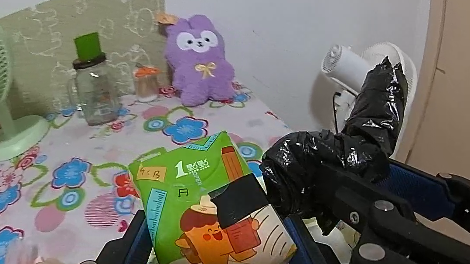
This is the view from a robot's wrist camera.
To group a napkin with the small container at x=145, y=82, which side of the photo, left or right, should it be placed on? left
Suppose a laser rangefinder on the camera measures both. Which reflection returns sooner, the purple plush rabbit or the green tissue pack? the green tissue pack
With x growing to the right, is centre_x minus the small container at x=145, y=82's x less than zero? no
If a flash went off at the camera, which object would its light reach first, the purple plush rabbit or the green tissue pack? the green tissue pack
